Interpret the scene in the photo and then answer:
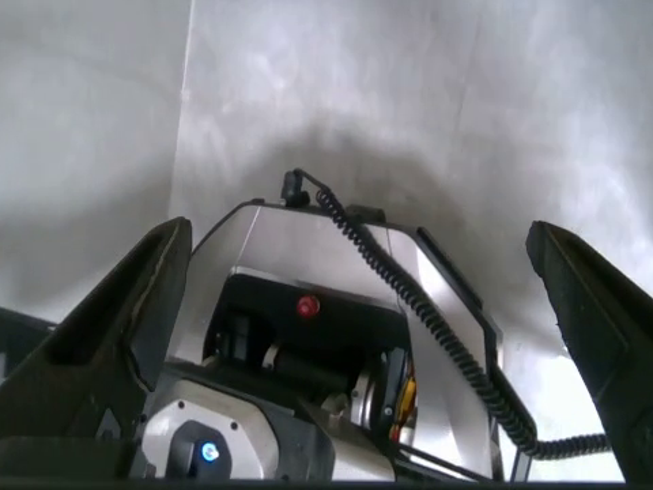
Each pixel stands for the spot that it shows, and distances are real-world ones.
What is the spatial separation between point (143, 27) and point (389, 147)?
48.5 cm

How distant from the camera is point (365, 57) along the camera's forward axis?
0.750 m

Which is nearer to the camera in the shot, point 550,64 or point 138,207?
point 550,64

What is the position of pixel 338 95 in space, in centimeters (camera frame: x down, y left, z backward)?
(-26.1, -2.0, -77.9)

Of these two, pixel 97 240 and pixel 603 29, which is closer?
pixel 603 29

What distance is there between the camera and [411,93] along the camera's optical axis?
2.386 ft

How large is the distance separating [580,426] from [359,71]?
67.6cm

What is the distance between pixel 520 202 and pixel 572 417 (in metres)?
0.348

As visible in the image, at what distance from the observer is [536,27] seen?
2.100ft

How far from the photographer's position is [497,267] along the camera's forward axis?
2.331 feet

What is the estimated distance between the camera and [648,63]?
1.933 feet

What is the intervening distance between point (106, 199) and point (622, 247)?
0.853 metres

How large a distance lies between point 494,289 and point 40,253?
0.739 metres

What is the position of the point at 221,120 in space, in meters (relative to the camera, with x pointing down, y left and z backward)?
(-0.248, 0.210, -0.887)

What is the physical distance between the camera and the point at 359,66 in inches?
29.77

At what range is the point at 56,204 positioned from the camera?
2.428 ft

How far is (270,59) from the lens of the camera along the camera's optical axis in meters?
0.823

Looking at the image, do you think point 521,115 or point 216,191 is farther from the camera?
point 216,191

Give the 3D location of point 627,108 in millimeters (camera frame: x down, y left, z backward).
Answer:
(-188, -414, -605)

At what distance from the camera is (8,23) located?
0.602m

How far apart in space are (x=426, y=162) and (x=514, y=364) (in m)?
0.359
